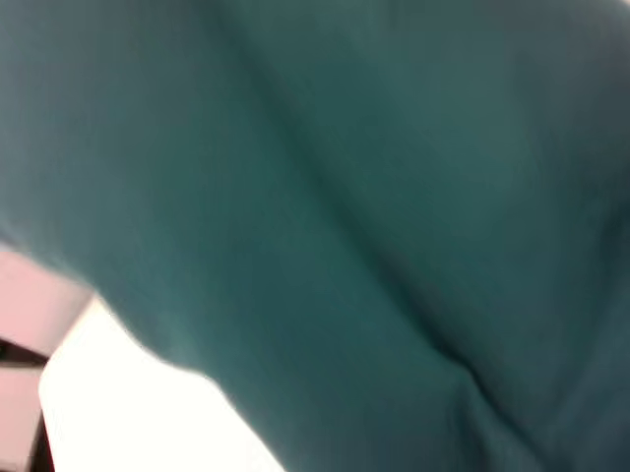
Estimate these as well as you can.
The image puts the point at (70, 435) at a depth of 49.7 cm.
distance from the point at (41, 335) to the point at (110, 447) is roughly 25.8 cm
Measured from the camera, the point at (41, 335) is 64.2 cm away.
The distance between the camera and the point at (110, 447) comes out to 43.5 cm.
